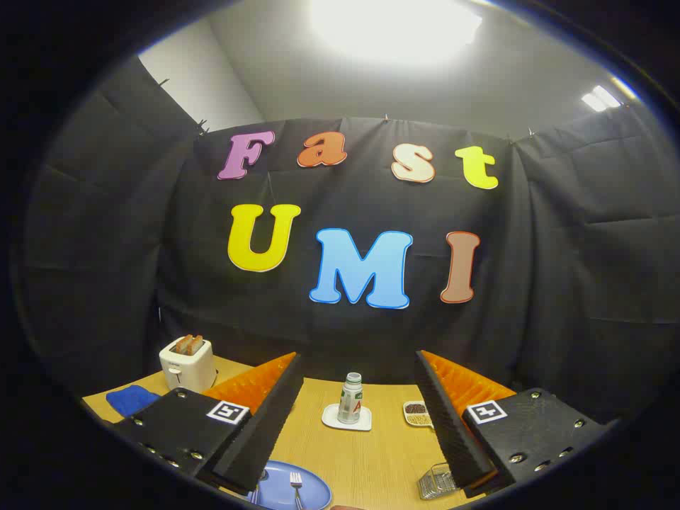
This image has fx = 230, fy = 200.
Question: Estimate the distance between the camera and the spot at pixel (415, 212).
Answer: 80.8 centimeters.

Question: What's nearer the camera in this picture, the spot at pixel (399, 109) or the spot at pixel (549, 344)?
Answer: The spot at pixel (549, 344).

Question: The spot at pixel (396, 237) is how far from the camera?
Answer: 80.2 centimeters.

